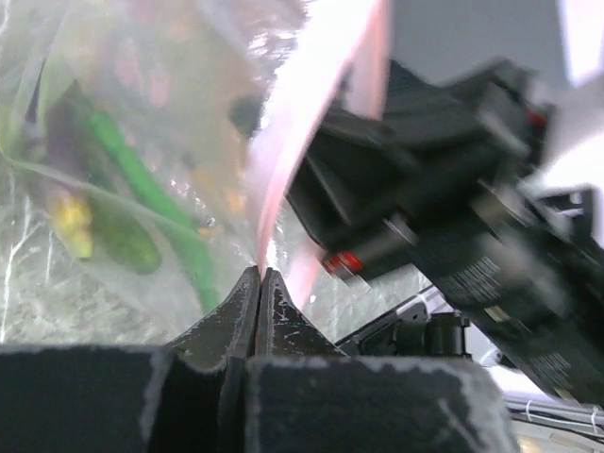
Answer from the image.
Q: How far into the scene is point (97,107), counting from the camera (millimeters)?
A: 306 mm
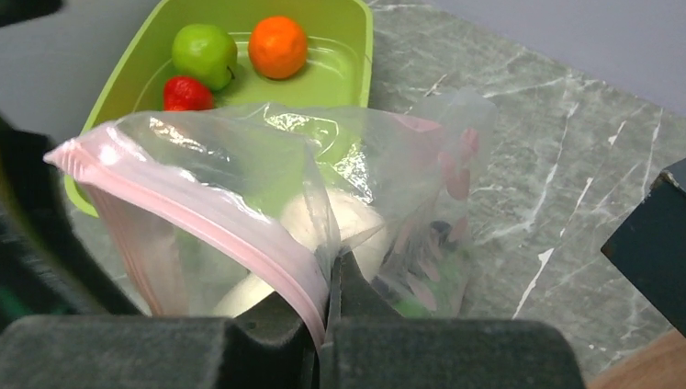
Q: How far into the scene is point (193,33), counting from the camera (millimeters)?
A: 481 mm
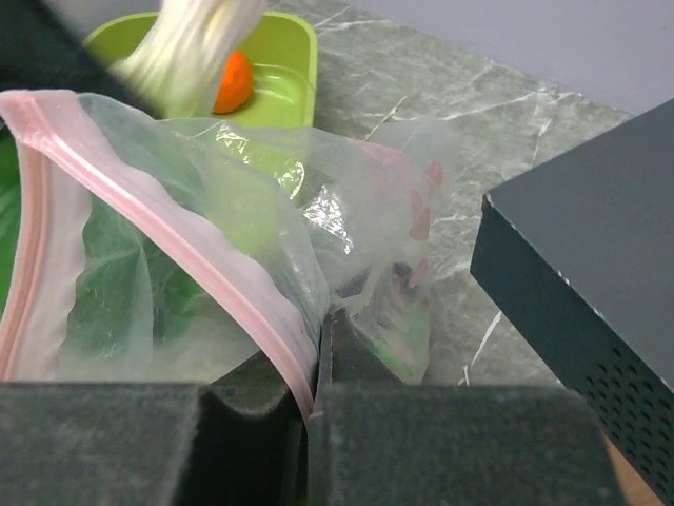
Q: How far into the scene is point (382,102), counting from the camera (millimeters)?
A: 565 mm
